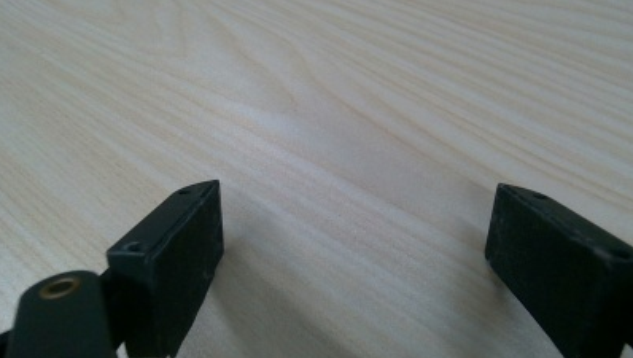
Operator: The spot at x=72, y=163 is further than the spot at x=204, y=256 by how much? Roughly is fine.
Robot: 4 cm
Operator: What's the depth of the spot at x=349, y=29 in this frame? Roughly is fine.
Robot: 15 cm
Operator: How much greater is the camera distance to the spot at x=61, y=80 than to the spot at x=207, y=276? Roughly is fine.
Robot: 6 cm
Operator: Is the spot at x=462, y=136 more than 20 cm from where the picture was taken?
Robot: no
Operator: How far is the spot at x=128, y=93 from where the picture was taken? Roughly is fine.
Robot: 13 cm
